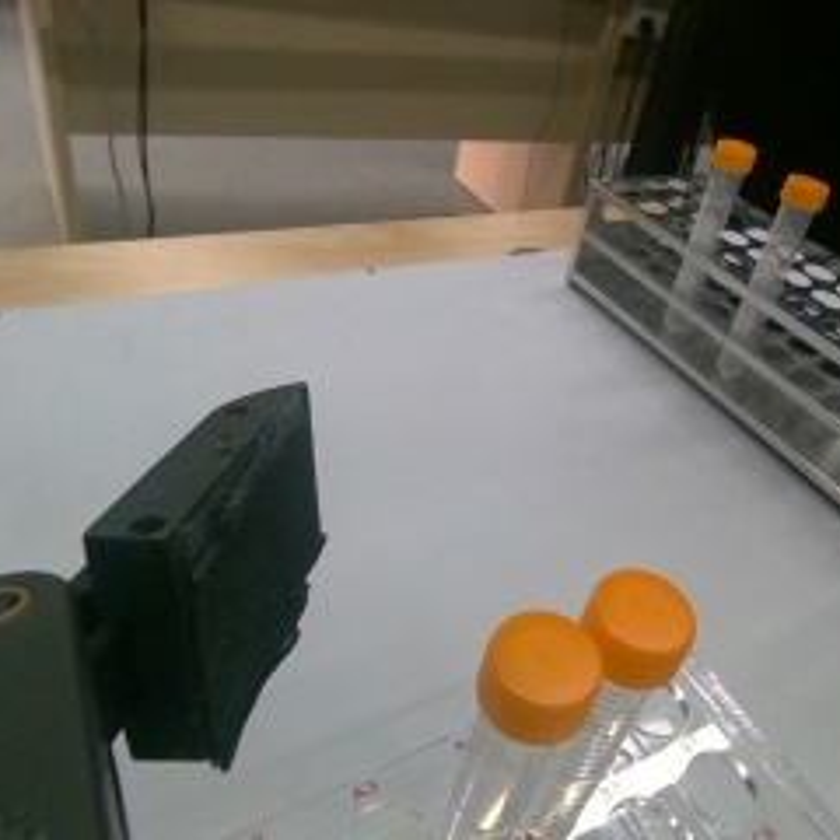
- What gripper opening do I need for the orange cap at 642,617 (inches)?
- 0.8 inches
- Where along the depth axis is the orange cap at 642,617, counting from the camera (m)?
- 0.143 metres
